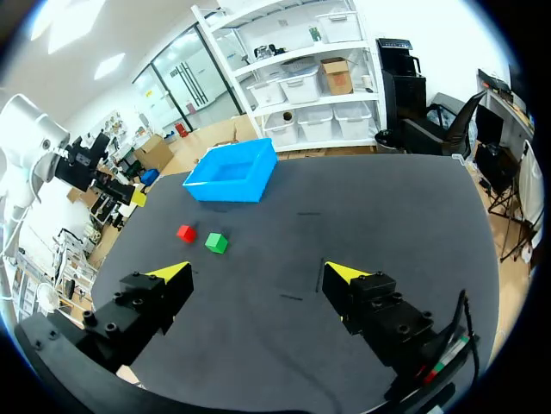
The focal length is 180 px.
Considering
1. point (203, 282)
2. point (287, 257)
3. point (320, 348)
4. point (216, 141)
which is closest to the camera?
point (320, 348)

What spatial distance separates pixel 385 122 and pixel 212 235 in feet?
4.76

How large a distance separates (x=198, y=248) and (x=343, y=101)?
132.2 cm

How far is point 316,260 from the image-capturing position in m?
0.28

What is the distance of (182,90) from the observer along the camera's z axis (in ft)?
10.41

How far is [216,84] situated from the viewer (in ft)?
9.85

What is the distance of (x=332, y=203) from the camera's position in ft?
1.10

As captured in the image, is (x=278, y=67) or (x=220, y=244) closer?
(x=220, y=244)

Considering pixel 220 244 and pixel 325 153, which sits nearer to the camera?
pixel 220 244

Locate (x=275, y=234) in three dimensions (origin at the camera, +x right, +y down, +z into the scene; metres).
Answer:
(0.019, 0.062, 0.342)

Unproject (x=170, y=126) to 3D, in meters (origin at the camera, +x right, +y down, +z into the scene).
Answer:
(-2.458, -1.940, 3.972)

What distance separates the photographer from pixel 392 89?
940 millimetres

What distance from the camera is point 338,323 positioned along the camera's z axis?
0.19m

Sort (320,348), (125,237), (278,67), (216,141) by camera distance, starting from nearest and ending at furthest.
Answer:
(320,348) < (125,237) < (278,67) < (216,141)

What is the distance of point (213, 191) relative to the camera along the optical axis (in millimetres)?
444

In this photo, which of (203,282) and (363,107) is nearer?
(203,282)

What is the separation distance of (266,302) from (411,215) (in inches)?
11.43

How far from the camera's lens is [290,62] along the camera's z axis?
115.6 cm

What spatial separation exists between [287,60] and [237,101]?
2.18m

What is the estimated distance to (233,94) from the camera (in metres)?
3.06

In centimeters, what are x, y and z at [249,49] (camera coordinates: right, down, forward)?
(-13.7, -131.2, 116.7)

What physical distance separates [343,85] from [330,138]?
0.49 metres

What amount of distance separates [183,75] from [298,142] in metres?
3.20
